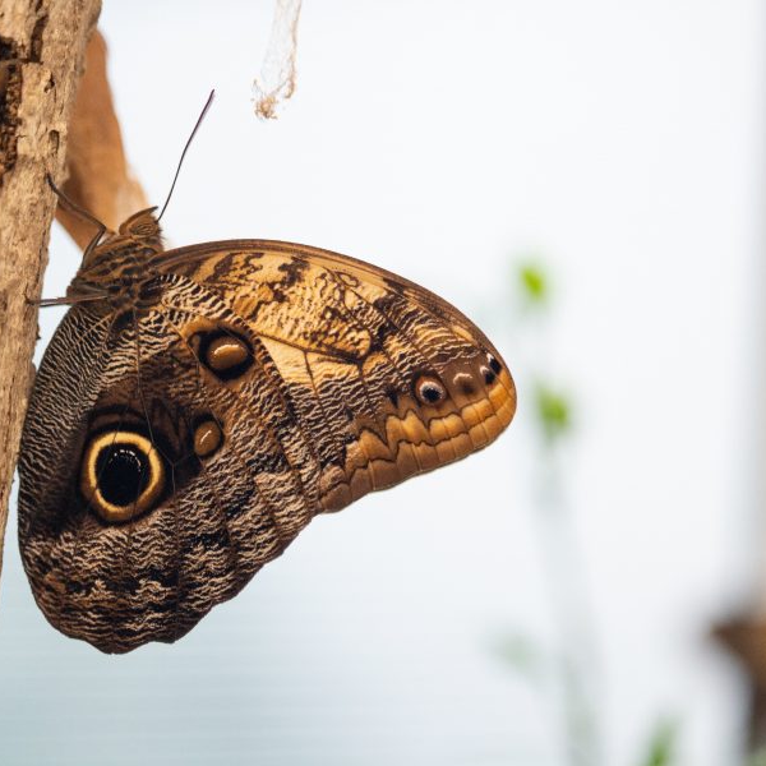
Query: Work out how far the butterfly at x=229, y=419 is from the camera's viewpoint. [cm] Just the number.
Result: 23.1
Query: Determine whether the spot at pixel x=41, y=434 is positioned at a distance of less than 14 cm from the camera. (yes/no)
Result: No
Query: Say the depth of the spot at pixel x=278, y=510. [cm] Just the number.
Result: 23.0
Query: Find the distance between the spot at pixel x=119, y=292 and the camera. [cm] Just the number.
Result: 23.4
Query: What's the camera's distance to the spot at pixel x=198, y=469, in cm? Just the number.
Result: 23.1
